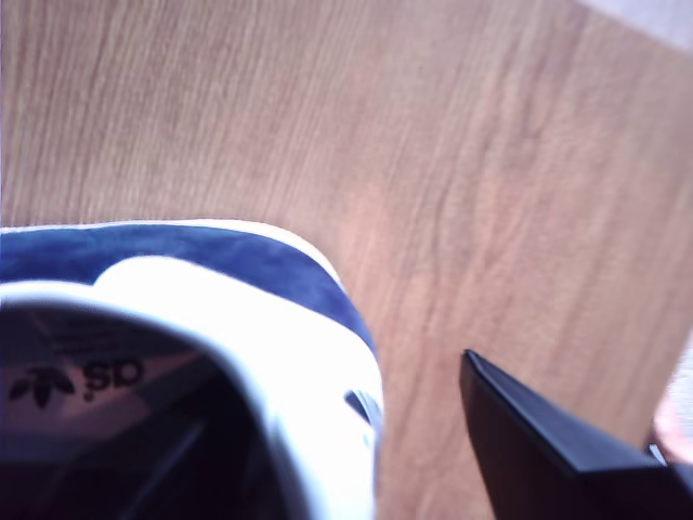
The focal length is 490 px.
closer to viewer the surface at 519,450 vs the surface at 657,282 = surface at 519,450
the surface at 417,176 distance from lens (centimetres) = 17
the surface at 498,212 camera range (centimetres) = 17
the surface at 277,234 depth (from camera) (centimetres) = 17
camera range to the surface at 528,220 (centimetres) = 18
d(the surface at 498,212, the surface at 519,450) (centimetres) = 10
lens-to-surface at 416,153 distance (centimetres) = 17
